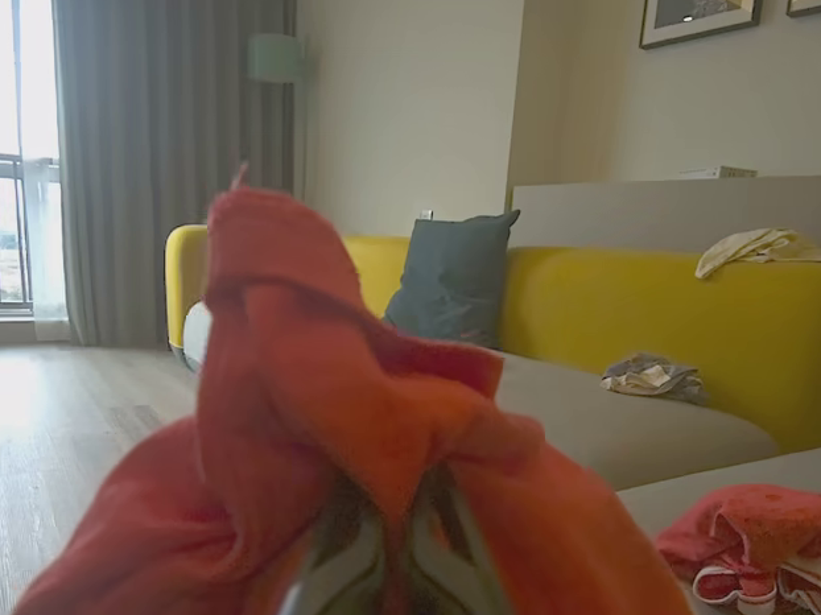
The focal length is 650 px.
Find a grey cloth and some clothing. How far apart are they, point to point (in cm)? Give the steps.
Grey cloth: pixel (169, 115), depth: about 334.7 cm
Clothing: pixel (762, 243), depth: about 142.3 cm
Difference in the image plane: about 233.4 cm
Depth difference = 334.7 - 142.3 = 192.4 cm
Total distance = sqrt(difference in the image plane^2 + depth difference^2) = sqrt(233.4^2 + 192.4^2) = 302.5 cm
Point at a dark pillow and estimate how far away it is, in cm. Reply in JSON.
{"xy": [445, 306], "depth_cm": 193.1}
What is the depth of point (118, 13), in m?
3.129
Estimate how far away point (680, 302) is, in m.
1.484
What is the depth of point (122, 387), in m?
2.445
